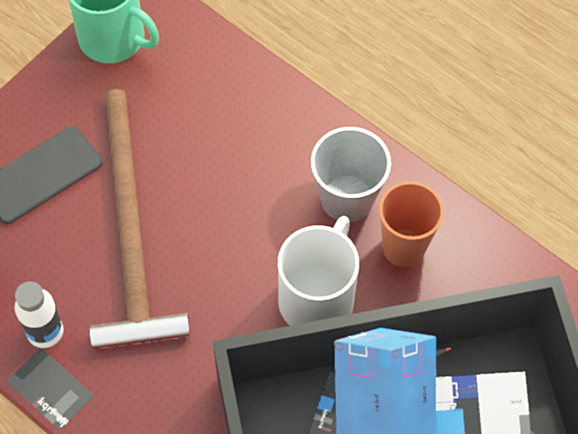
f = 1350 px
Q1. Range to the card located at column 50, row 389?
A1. 152 centimeters.

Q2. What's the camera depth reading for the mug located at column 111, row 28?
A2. 164 centimeters.

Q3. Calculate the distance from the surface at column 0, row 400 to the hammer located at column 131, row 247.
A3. 88 centimeters.

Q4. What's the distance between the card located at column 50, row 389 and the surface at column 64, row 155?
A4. 30 centimeters.

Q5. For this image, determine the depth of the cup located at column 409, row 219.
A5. 159 centimeters.

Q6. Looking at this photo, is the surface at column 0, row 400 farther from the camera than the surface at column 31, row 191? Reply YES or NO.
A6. YES.

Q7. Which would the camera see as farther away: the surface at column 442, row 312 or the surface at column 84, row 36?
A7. The surface at column 84, row 36.

